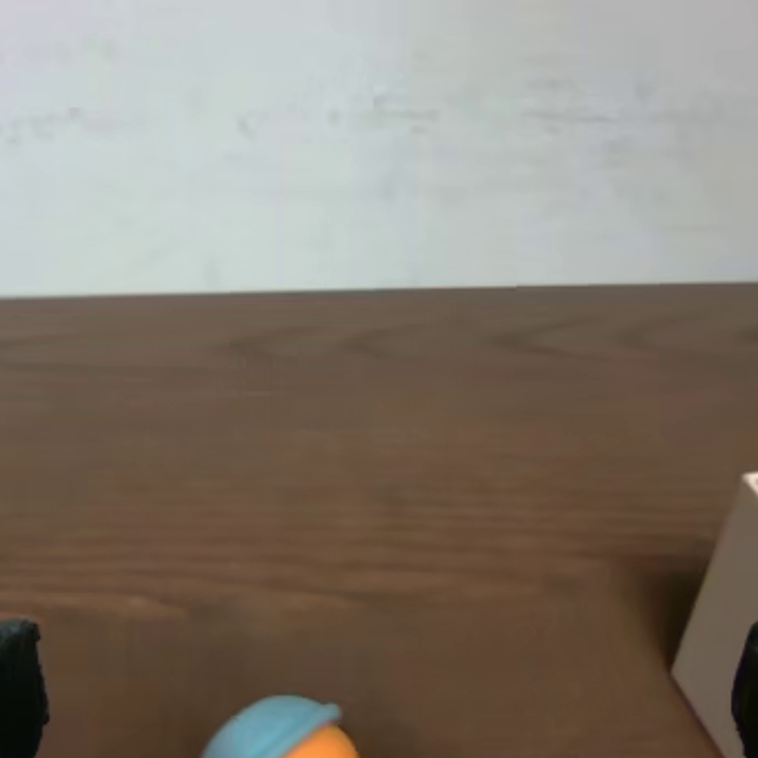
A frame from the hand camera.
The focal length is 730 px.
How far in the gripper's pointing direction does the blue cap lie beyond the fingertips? The remaining forward travel before the fingers are even with the blue cap is 81 mm.
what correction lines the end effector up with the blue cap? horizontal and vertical The lateral and vertical move bringing the gripper in line with the blue cap is 29 mm left and 107 mm down.
